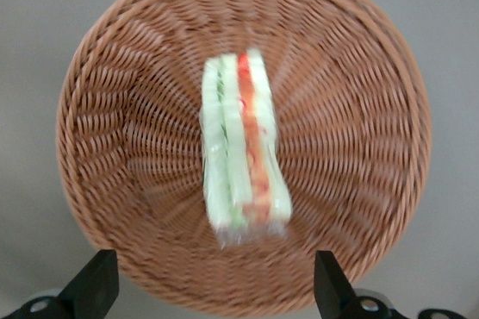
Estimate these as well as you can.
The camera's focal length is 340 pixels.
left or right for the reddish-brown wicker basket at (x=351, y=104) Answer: right
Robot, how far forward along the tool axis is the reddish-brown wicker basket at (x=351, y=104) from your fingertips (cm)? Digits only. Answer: 14.1
